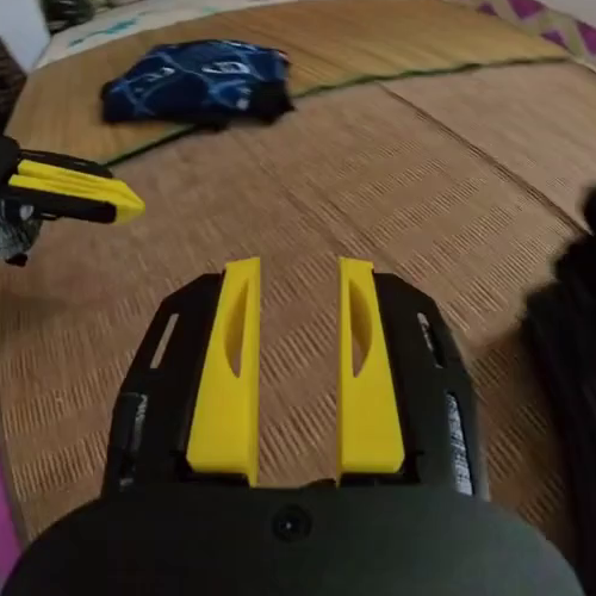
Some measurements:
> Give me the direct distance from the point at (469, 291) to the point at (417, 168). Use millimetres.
roughly 218 millimetres
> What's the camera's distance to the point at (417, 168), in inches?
It's roughly 18.3 inches from the lens.
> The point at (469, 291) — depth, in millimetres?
353 millimetres from the camera.
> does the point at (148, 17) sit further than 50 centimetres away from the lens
Yep.
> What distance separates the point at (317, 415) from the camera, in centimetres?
The point at (317, 415) sits about 28.3 centimetres away.
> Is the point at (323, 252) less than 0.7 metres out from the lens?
Yep.
